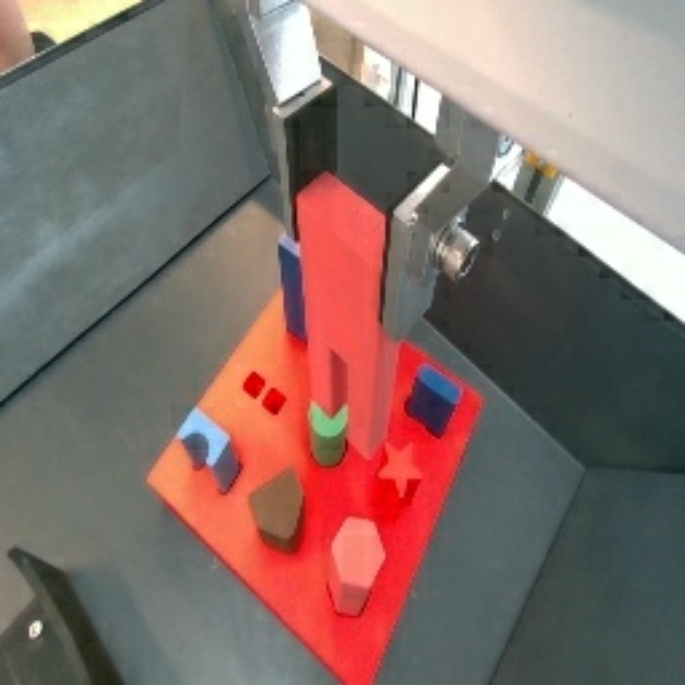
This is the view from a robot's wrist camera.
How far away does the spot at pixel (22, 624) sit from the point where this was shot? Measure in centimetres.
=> approximately 35.9 centimeters
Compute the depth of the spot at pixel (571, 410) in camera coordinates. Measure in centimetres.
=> approximately 42.5 centimeters
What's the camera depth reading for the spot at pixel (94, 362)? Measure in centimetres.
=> approximately 47.3 centimeters
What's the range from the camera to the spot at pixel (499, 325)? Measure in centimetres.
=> approximately 44.6 centimeters
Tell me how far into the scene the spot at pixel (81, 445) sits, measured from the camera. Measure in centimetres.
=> approximately 43.3 centimeters
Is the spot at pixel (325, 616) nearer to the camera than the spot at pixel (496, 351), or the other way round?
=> the spot at pixel (325, 616)
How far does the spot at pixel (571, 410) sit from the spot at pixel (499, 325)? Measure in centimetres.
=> approximately 9.6 centimeters
